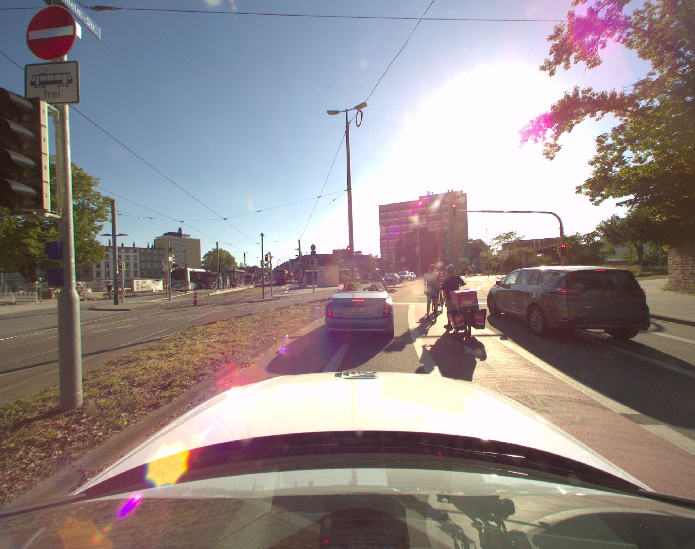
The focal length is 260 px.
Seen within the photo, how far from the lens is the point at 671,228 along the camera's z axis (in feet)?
40.5

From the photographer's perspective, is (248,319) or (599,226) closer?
(248,319)

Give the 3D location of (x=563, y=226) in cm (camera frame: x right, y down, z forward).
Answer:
(1349, -293, 1663)

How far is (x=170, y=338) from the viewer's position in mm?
6146

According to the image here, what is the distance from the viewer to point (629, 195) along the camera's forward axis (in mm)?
13240

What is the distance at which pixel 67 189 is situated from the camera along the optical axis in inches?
110

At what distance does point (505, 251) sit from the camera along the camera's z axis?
50.9m

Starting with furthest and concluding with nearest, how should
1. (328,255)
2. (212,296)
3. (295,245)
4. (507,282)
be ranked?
(328,255)
(295,245)
(212,296)
(507,282)

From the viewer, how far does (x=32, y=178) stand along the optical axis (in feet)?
8.28

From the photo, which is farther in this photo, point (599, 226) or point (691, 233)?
point (599, 226)

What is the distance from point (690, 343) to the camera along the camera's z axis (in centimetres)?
532

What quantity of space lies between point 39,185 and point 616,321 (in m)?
8.85

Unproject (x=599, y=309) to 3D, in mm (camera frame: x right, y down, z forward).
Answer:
(5040, 743, 5310)

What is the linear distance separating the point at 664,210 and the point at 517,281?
13251 millimetres

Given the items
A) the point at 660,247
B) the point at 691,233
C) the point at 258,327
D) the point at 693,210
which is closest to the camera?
the point at 258,327

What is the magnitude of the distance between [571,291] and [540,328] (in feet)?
3.61

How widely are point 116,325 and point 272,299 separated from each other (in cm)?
936

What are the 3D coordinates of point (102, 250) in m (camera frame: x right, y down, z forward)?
(-39.86, -3.49, 41.48)

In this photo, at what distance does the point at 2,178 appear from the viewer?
8.67 feet

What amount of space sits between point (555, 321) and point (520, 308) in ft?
4.45

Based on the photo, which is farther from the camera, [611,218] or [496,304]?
[611,218]

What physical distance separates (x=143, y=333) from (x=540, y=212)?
69.3 ft

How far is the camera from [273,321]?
7.87 m
